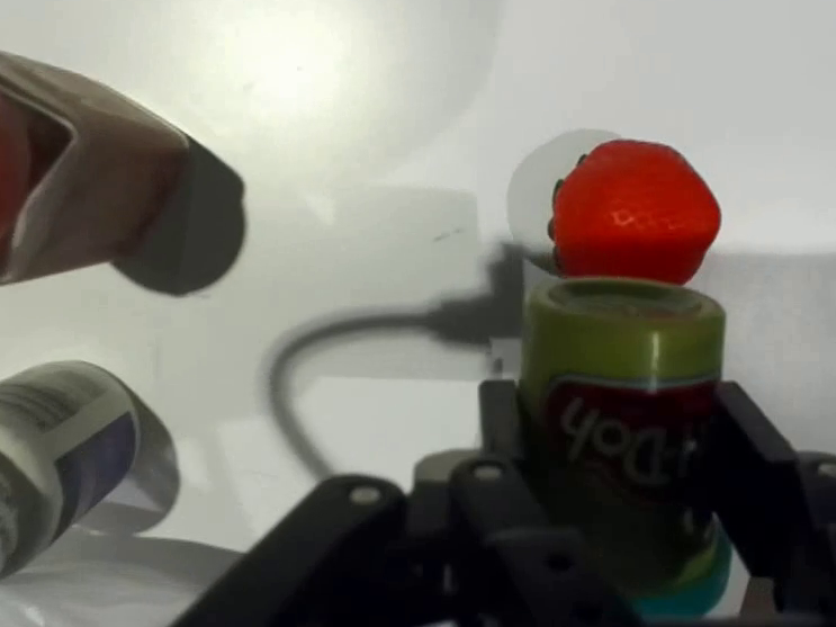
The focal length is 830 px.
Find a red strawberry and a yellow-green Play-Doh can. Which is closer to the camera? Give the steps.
Red strawberry: pixel (637, 211), depth ≈ 21.2 cm
Yellow-green Play-Doh can: pixel (622, 345), depth ≈ 14.2 cm
Compare the depths: 14.2 < 21.2
Answer: yellow-green Play-Doh can
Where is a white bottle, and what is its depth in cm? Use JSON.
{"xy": [10, 474], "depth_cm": 19.9}
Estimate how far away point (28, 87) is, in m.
0.183
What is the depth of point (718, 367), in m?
0.151
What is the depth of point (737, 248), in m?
0.260
